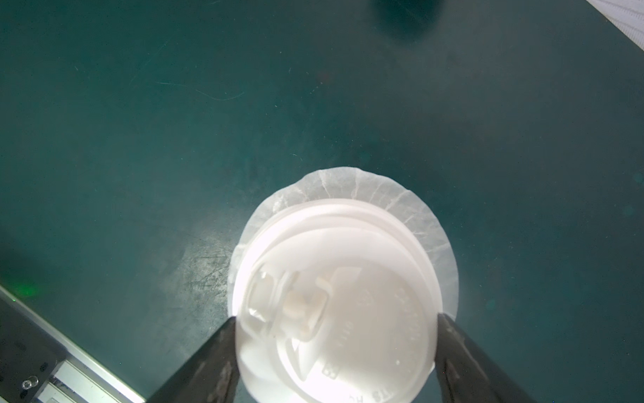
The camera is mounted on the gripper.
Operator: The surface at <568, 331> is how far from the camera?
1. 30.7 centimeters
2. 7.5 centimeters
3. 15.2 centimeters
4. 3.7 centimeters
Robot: 1
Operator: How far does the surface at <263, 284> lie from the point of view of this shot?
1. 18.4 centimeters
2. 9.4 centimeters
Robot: 2
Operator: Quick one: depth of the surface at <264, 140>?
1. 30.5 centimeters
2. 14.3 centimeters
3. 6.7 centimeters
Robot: 1
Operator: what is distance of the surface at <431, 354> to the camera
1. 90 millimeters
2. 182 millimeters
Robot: 1
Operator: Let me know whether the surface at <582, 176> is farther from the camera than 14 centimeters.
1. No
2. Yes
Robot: 2
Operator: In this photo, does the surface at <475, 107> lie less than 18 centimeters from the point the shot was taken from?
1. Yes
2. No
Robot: 2
